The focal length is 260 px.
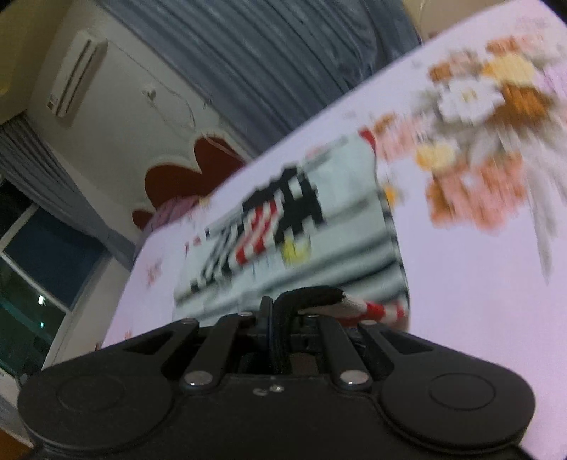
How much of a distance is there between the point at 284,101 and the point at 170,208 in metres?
1.046

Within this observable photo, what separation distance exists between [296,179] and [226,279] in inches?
8.75

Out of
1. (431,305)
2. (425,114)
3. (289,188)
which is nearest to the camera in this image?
(431,305)

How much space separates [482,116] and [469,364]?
347mm

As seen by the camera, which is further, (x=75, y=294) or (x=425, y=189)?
(x=75, y=294)

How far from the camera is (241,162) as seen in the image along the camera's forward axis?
72.36 inches

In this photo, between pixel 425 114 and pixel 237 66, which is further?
pixel 237 66

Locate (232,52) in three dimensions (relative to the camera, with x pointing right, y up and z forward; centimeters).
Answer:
(-28.7, 116.1, 129.9)

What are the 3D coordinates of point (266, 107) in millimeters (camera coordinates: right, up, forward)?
(-83, 860, 1535)

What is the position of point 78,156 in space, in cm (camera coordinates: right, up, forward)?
(-194.2, 81.9, 189.5)

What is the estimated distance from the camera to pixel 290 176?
507 millimetres

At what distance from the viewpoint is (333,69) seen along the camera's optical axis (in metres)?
1.310

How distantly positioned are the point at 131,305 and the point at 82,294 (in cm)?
158.5

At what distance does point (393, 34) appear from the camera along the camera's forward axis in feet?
3.392

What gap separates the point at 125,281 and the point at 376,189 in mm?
2372

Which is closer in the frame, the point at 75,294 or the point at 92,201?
the point at 75,294

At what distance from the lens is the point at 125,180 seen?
6.760 feet

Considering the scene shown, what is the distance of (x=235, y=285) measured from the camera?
1.292 feet

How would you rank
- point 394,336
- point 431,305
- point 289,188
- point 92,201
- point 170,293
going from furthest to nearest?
point 92,201
point 170,293
point 289,188
point 431,305
point 394,336

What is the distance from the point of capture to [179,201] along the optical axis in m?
1.774

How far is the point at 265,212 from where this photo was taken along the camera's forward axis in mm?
480

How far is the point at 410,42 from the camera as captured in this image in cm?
102.6

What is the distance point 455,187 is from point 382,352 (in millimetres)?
226
